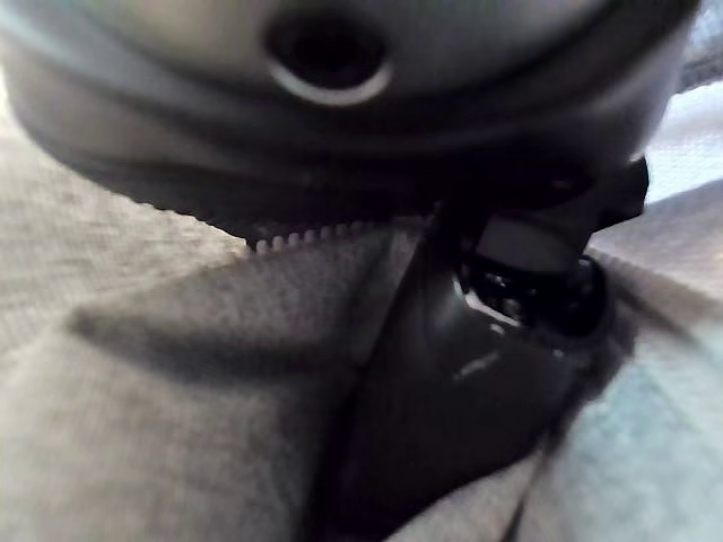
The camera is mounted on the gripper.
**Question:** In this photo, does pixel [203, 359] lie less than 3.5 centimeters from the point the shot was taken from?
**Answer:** no

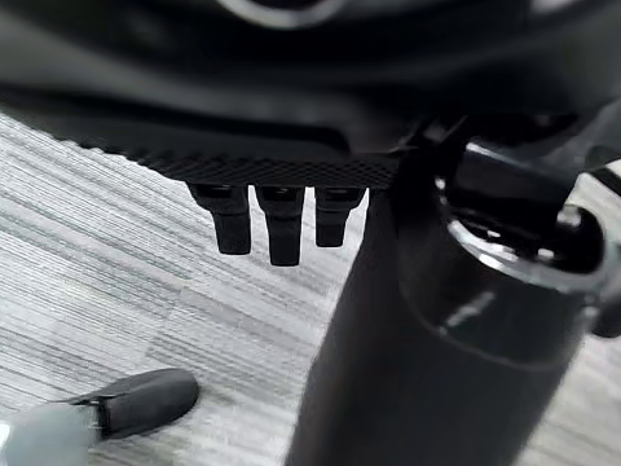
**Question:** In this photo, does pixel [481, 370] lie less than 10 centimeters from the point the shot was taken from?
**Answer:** yes

